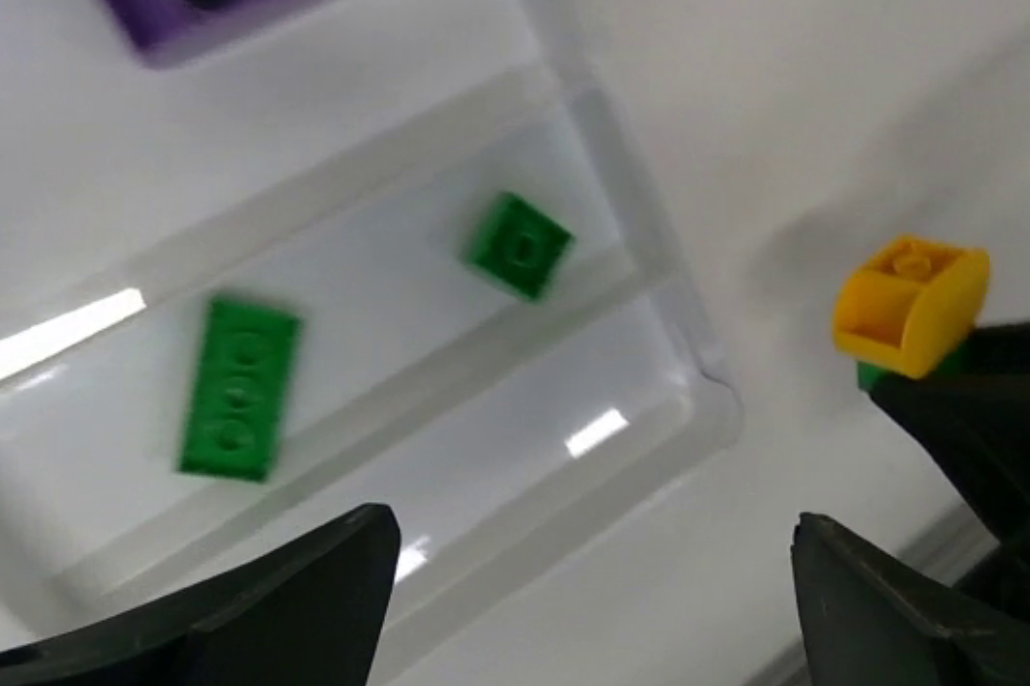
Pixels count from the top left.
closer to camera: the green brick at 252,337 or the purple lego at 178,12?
That would be the purple lego.

